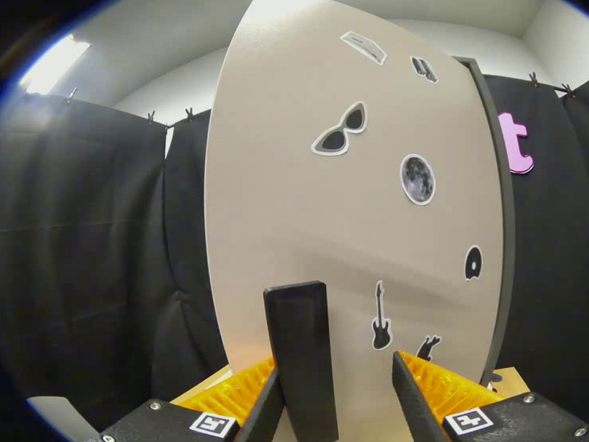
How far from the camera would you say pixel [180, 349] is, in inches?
35.8

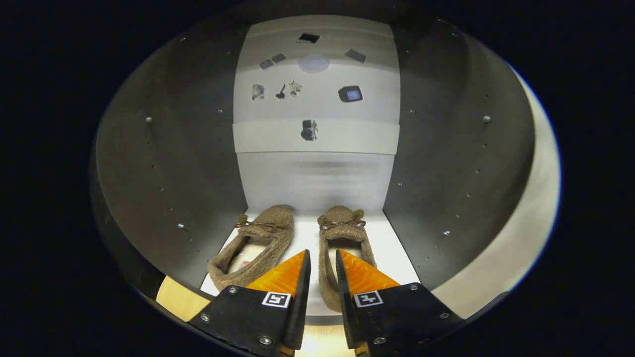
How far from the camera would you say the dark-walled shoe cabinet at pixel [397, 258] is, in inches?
9.3

